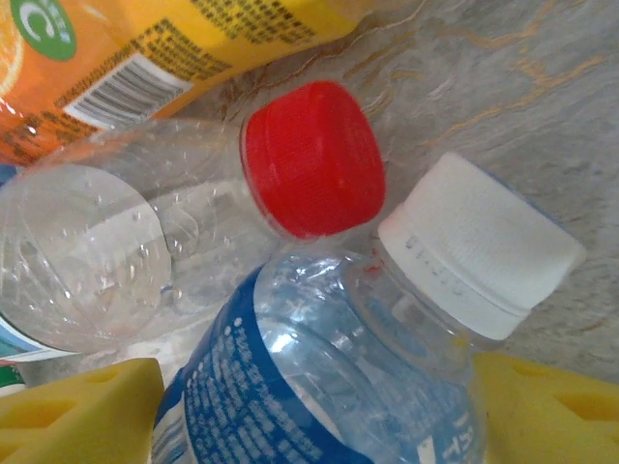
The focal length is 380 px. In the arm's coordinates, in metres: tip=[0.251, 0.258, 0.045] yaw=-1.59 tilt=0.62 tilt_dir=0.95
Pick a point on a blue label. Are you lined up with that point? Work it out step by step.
Blue label: at (247, 381)
Where the gripper would land if lowered straight down: (315, 375)
Gap right in the picture ≈ 0.006 m (as if seen from straight overhead; perspective puts the point's pixel left of the landing spot)
Gap up in the picture ≈ 0.014 m
Picture right, in the arm's axes = (cos(yaw), sin(yaw)) = (cos(-1.59), sin(-1.59)) = (-0.019, -1.000)
Picture up, in the arm's axes = (-sin(yaw), cos(yaw)) = (1.000, -0.019)
Move = gap right × picture right + gap up × picture up = 0.006 × (-0.019, -1.000) + 0.014 × (1.000, -0.019) = (0.014, -0.006) m
New position = tip + move = (0.251, 0.258) + (0.014, -0.006) = (0.265, 0.252) m
Length of the move = √(0.014² + (-0.006)²) = 0.015 m
Lined up (within 0.02 m)? 0.015 < 0.02, so yes
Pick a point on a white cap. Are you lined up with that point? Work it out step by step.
White cap: at (480, 241)
Where the gripper would land if lowered straight down: (315, 375)
Gap right in the picture ≈ 0.038 m
Gap up in the picture ≈ 0.038 m
Picture right, in the arm's axes = (cos(yaw), sin(yaw)) = (cos(-1.59), sin(-1.59)) = (-0.019, -1.000)
Picture up, in the arm's axes = (-sin(yaw), cos(yaw)) = (1.000, -0.019)
Move = gap right × picture right + gap up × picture up = 0.038 × (-0.019, -1.000) + 0.038 × (1.000, -0.019) = (0.037, -0.039) m
New position = tip + move = (0.251, 0.258) + (0.037, -0.039) = (0.288, 0.219) m
Length of the move = √(0.037² + (-0.039)²) = 0.054 m
Lined up (within 0.02 m)? 0.054 ≥ 0.02, so no
